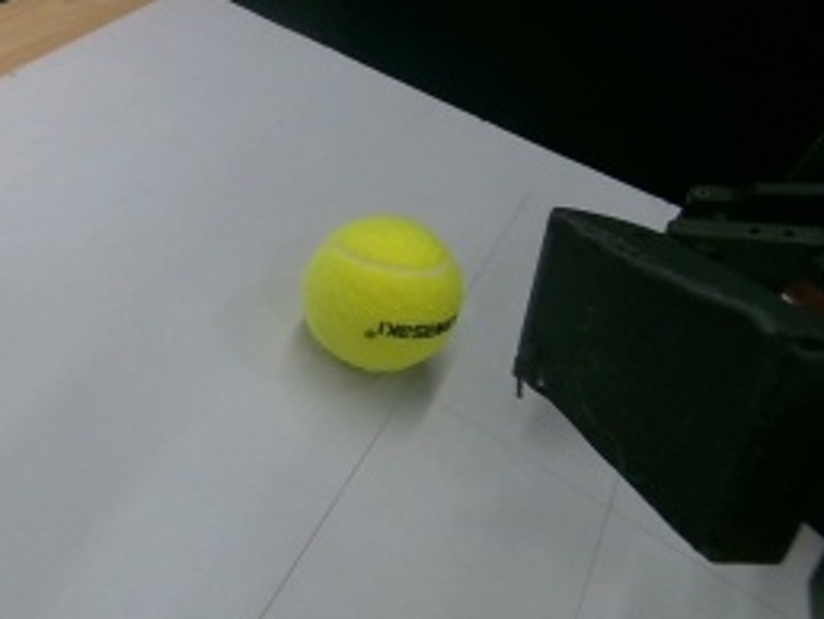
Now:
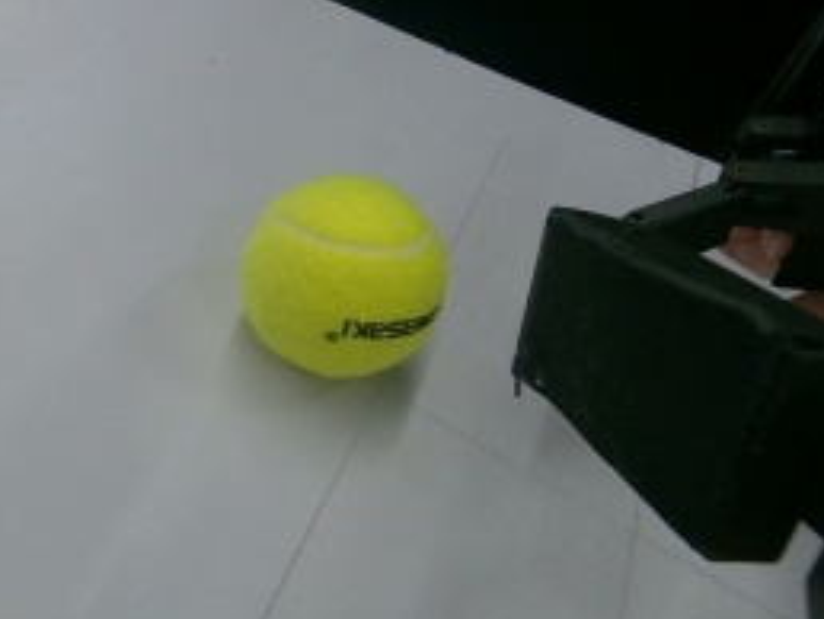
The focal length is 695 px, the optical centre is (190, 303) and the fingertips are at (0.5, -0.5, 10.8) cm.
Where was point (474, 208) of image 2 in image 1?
[495, 250]
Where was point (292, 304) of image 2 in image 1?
[340, 309]
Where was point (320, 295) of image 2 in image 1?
[363, 302]
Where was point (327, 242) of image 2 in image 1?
[369, 263]
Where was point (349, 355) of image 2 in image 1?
[384, 351]
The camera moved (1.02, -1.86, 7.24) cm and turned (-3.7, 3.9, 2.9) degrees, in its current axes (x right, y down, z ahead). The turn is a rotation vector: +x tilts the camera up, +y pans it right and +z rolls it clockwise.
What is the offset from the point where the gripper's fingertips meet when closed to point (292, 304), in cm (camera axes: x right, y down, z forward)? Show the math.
Same point in image 1: (340, 309)
Lens distortion: small
Corrected for the turn = (340, 309) rotated by (3.7, -3.9, -2.9) degrees = (290, 258)
Disparity in y = 258 - 304 = -46 px
Pixels from centre = 258 - 303 = -45 px
Depth = (focal length · move down - pixels from centre · move ahead) / disparity = (695 · (-1.86) - (-45) · 7.24) / (-46) = (-1292.7 - (-325.8)) / (-46) = -966.9 / (-46) = 21.0 cm
Right of the camera = (x - centre x) · depth / focal length = (292 - 190) · 21.0 / 695 = 3.1 cm
Down from the camera = (y - centre y) · depth / focal length = (304 - 303) · 21.0 / 695 = 0.0 cm
Offset = (right, down, depth) - fingertips = (3.1, 0.0, 21.0) - (0.5, -0.5, 10.8) = (2.6, 0.5, 10.2) cm
Is that point where the fingertips would close? no
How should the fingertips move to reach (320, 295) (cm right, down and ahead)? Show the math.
Same point in image 1: (363, 302)
Lens distortion: small
Corrected for the turn = (363, 302) rotated by (3.7, -3.9, -2.9) degrees = (313, 250)
Disparity in y = 250 - 295 = -45 px
Pixels from centre = 250 - 303 = -53 px
Depth = (focal length · move down - pixels from centre · move ahead) / disparity = (695 · (-1.86) - (-53) · 7.24) / (-45) = (-1292.7 - (-383.72)) / (-45) = -908.98 / (-45) = 20.2 cm
Right of the camera = (x - centre x) · depth / focal length = (320 - 190) · 20.2 / 695 = 3.8 cm
Down from the camera = (y - centre y) · depth / focal length = (295 - 303) · 20.2 / 695 = -0.2 cm
Offset = (right, down, depth) - fingertips = (3.8, -0.2, 20.2) - (0.5, -0.5, 10.8) = (3.3, 0.3, 9.4) cm
Is that point where the fingertips would close? no
